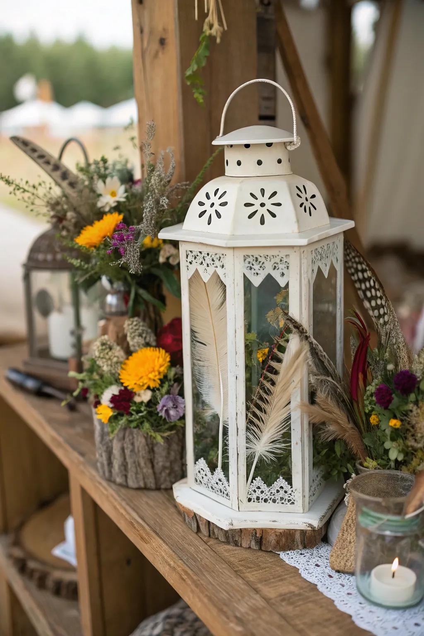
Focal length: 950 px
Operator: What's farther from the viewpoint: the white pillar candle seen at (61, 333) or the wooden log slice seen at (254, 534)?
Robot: The white pillar candle
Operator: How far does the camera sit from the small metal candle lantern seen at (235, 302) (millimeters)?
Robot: 864 mm
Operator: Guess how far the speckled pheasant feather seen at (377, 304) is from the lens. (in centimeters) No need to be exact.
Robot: 92 cm
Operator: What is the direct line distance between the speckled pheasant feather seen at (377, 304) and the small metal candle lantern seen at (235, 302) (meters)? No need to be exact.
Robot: 0.15 m
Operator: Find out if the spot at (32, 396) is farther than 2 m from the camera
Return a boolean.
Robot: False
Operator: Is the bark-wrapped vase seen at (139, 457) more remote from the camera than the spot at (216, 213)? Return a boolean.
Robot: True
